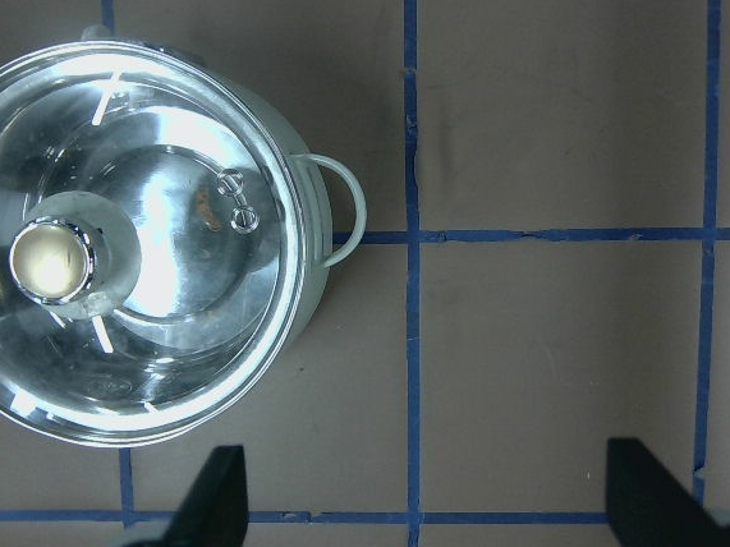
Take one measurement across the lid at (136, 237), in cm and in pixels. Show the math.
Real span: about 23.6 cm
Opposite edges: (136, 45), (136, 444)
Span in the image = 444 - 45 = 399 px
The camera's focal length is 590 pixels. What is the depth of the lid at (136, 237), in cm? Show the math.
Distance = focal length * real span / span in the image = 590 * 23.6 / 399 = 34.9 cm
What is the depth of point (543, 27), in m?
0.462
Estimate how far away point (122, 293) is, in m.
0.321
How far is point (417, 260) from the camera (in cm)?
48.0
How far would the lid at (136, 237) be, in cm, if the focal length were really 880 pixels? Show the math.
Distance = focal length * real span / span in the image = 880 * 23.6 / 399 = 52.1 cm
